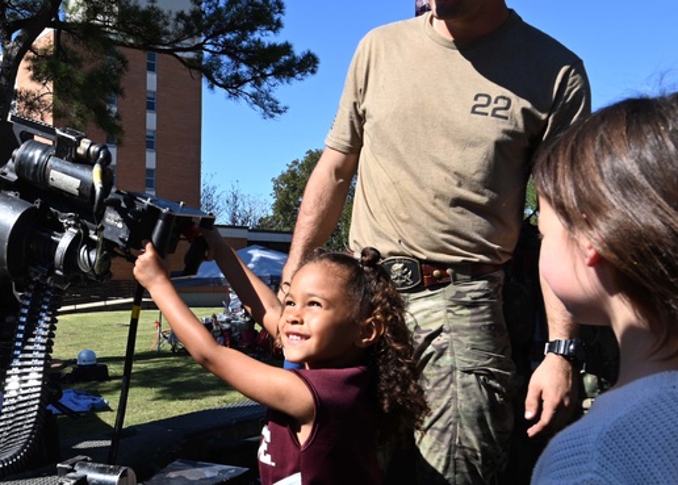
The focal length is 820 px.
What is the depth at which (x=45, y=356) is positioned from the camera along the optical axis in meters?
1.84

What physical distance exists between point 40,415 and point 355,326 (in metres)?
0.78

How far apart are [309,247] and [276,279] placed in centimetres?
2004

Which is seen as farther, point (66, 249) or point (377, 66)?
point (377, 66)

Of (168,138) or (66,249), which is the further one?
(168,138)

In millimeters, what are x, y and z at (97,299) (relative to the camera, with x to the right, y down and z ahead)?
(-7549, 1759, 24986)

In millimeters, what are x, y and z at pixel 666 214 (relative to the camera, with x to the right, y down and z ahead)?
(399, -31, 1045)

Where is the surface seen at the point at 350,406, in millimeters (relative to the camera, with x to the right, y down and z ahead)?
(25, 377, 1850)

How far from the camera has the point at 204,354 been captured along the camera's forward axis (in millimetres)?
1791

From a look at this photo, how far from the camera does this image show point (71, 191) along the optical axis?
1746 mm

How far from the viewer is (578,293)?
116cm

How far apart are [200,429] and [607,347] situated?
165 cm

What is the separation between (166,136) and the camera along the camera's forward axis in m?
56.3

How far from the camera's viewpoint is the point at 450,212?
2.33 metres

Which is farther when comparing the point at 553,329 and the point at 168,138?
the point at 168,138

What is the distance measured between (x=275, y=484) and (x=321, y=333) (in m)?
0.37

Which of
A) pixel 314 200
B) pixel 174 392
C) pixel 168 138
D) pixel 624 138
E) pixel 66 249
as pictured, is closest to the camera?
pixel 624 138

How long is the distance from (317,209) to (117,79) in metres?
7.81

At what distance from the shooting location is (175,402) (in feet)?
34.2

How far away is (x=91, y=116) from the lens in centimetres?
985

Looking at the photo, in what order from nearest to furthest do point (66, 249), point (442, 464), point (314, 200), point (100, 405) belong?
point (66, 249) → point (442, 464) → point (314, 200) → point (100, 405)

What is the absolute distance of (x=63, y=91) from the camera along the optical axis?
31.2ft

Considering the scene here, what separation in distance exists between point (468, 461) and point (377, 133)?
3.23 ft
